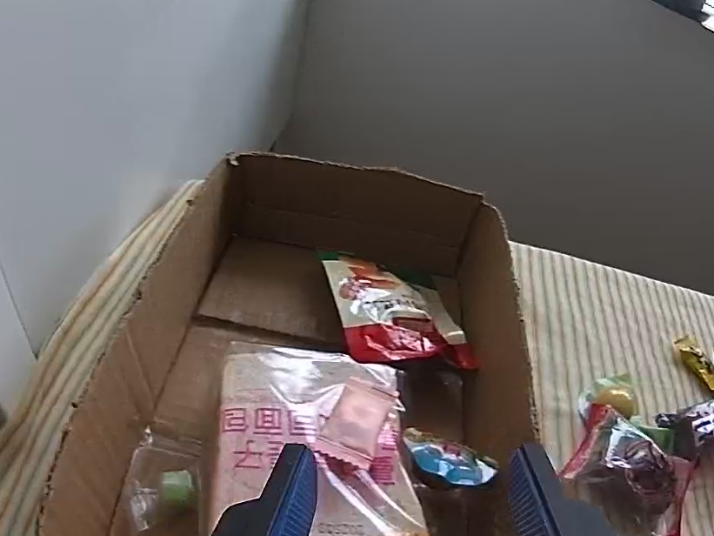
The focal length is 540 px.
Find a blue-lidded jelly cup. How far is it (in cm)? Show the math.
Pixel: (450, 458)
Opposite edges: (406, 452), (490, 479)
Apparent span = sqrt((490 - 406)^2 + (479 - 452)^2) = 88 px
Actual span: about 3.6 cm
Distance = focal length * actual span / apparent span = 540 * 3.6 / 88 = 22.1 cm
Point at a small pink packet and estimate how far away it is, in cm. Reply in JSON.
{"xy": [359, 424], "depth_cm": 20.5}
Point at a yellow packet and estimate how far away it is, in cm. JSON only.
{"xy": [698, 361], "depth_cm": 34.3}
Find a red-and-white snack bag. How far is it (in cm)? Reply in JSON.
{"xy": [394, 306], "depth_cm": 27.2}
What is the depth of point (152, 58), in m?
0.28
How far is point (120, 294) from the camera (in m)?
0.28
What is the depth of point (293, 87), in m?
0.70
